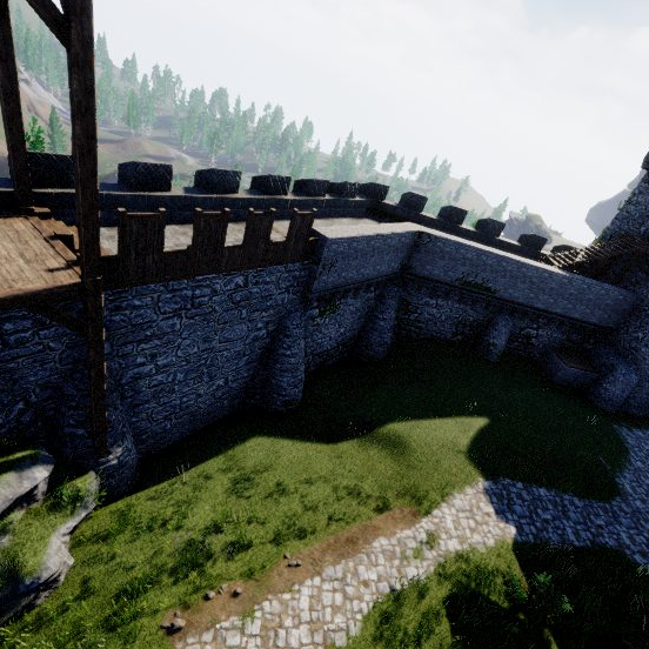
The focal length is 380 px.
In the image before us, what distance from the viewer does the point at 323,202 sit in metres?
20.5

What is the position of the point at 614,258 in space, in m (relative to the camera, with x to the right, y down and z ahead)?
(19.99, -4.55, 25.29)

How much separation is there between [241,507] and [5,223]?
35.8 ft

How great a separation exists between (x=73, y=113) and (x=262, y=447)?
43.6ft

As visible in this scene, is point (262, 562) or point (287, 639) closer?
point (287, 639)

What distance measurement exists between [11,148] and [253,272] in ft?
23.2

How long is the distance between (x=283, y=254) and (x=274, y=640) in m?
12.0

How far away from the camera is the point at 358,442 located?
58.2 feet

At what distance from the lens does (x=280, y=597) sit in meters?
10.1

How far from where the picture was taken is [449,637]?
33.4ft

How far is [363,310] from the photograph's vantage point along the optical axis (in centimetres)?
2290

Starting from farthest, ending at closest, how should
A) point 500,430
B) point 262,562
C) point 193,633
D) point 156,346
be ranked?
point 500,430, point 156,346, point 262,562, point 193,633

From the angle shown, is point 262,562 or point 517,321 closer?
point 262,562

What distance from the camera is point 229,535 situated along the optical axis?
1207 centimetres

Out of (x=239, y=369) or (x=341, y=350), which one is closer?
(x=239, y=369)

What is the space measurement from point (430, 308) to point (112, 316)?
18.9 m

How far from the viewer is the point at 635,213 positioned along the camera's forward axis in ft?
86.9

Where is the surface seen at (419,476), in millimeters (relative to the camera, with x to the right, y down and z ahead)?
(4080, 6533, 15670)

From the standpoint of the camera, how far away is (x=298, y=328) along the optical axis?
17.3 m

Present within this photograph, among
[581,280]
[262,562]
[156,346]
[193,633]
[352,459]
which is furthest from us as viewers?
[581,280]

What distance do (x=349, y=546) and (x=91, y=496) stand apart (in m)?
8.12

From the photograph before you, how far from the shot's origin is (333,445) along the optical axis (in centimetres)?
1768

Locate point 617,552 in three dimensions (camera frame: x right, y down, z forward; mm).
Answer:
(11808, 9148, 14233)
